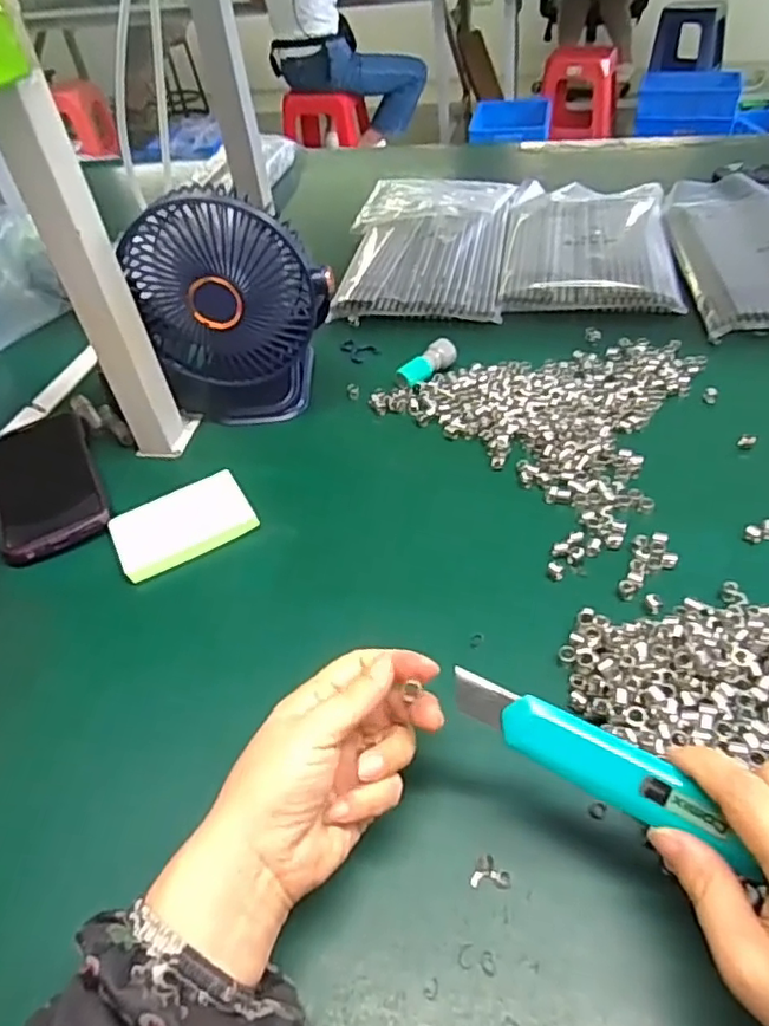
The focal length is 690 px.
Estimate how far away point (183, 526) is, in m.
0.498
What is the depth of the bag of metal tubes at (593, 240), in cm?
79.8
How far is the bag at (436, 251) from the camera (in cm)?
81.5
